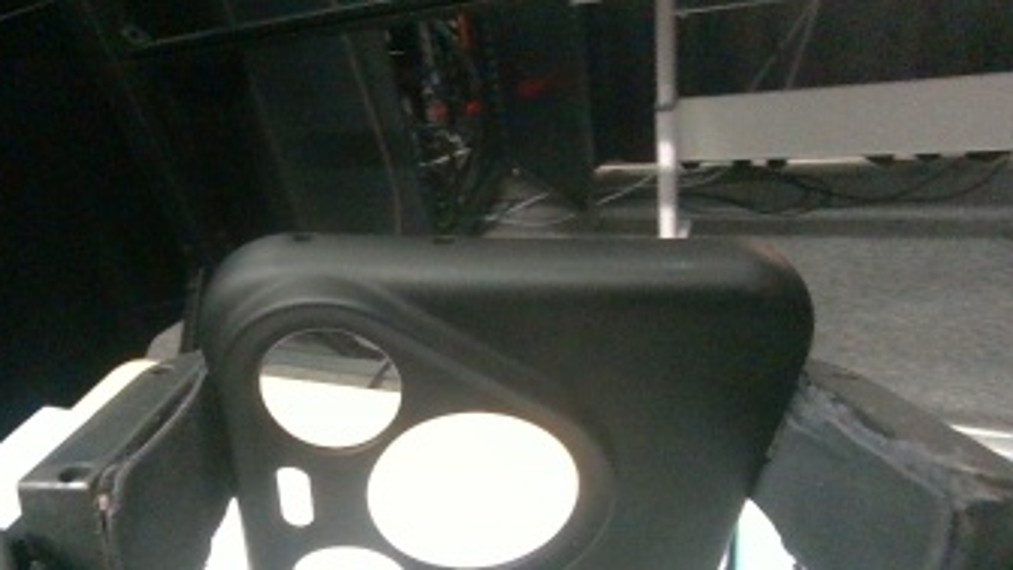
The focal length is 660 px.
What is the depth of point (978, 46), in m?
1.43
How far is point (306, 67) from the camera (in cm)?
138.1
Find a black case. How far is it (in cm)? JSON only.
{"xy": [631, 342], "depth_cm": 8.0}
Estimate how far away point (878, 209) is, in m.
1.64
